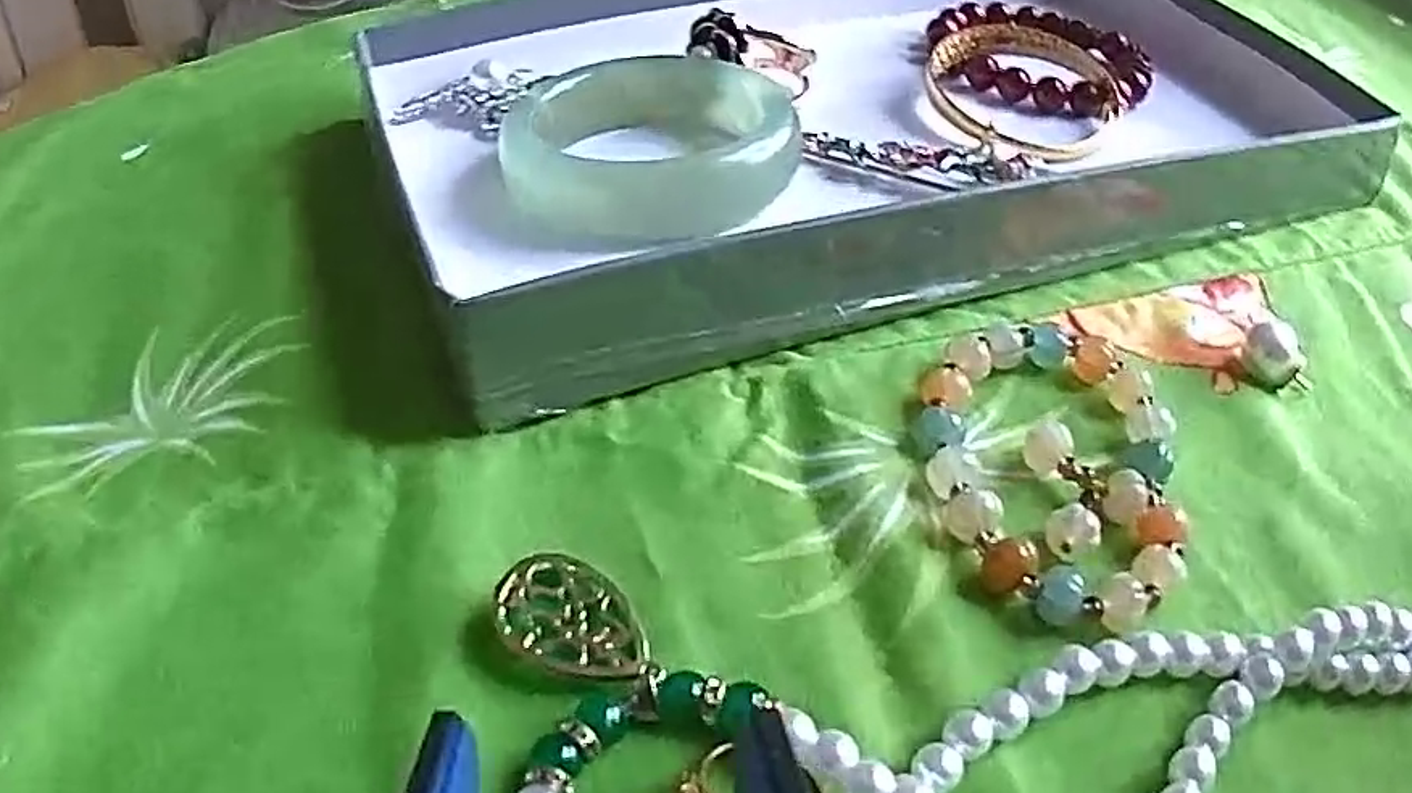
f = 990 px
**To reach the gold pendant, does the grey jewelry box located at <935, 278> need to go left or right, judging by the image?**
left

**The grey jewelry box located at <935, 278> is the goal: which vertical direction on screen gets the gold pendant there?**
up

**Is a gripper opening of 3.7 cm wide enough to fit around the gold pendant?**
yes

